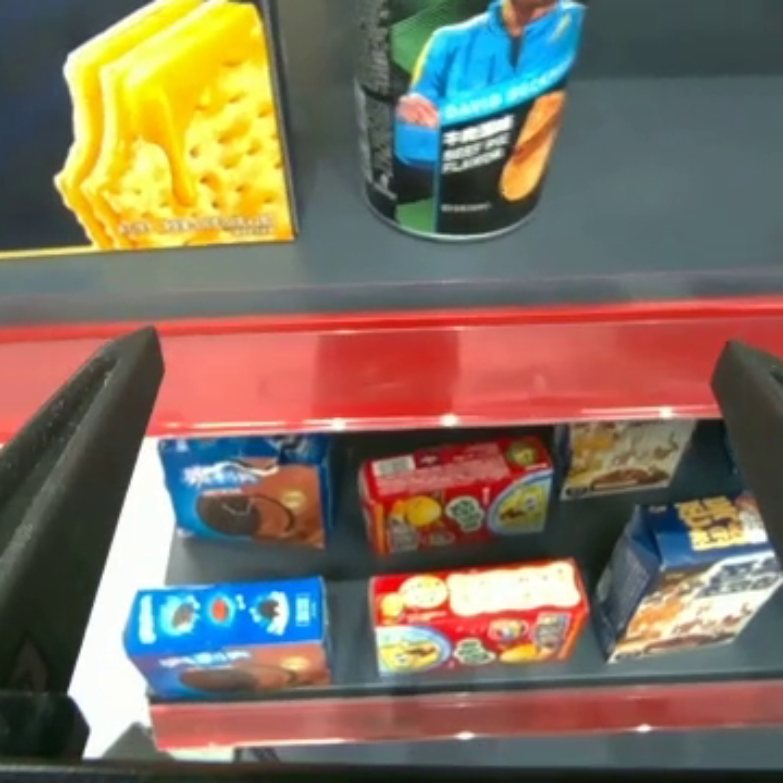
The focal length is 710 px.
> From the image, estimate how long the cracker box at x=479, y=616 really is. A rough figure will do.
14 cm
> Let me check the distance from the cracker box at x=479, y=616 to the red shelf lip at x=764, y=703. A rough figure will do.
23 cm
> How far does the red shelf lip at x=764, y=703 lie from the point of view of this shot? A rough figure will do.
52 cm
